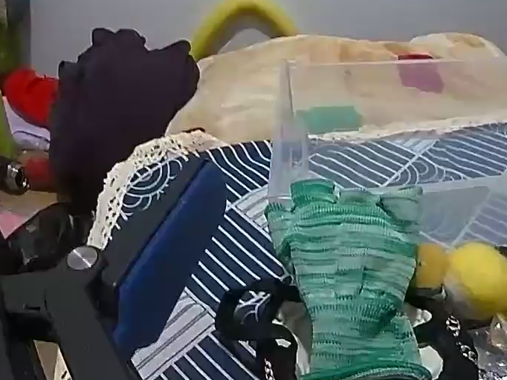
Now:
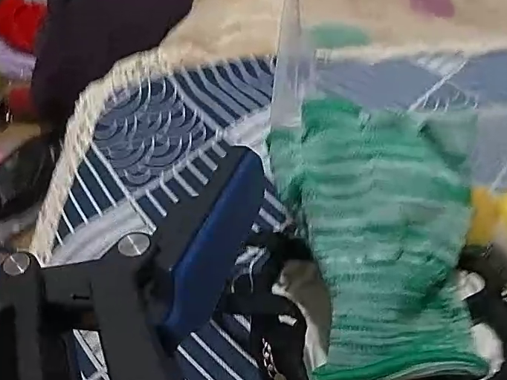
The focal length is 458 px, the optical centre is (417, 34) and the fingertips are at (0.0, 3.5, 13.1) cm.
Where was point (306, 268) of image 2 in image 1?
[298, 308]
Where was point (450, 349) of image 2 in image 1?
[401, 360]
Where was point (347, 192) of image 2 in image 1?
[323, 248]
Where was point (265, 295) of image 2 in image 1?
[266, 325]
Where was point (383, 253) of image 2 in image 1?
[348, 290]
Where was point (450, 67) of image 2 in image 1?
[423, 144]
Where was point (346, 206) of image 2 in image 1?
[323, 258]
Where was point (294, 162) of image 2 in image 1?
[285, 227]
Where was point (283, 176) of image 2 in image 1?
[277, 237]
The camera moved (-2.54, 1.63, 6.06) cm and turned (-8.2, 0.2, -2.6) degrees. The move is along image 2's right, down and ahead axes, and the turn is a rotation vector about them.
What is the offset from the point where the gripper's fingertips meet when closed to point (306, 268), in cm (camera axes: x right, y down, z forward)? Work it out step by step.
In image 1: (298, 308)
Lens distortion: too large to triangulate
Depth by eye ≈ 17.3 cm
Right of the camera ≈ -4.7 cm
Down from the camera ≈ 10.0 cm
From the fingertips = (right, down, depth) - fingertips = (-4.7, 10.0, 17.3) - (0.0, 3.5, 13.1) = (-4.7, 6.5, 4.2) cm
Between the fingers? no
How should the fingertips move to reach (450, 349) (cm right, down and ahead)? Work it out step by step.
In image 1: (401, 360)
Lens distortion: too large to triangulate
Depth by eye ≈ 12.4 cm
Right of the camera ≈ 1.1 cm
Down from the camera ≈ 10.4 cm
From the fingertips = (right, down, depth) - fingertips = (1.1, 10.4, 12.4) - (0.0, 3.5, 13.1) = (1.1, 6.9, -0.7) cm
Between the fingers? no
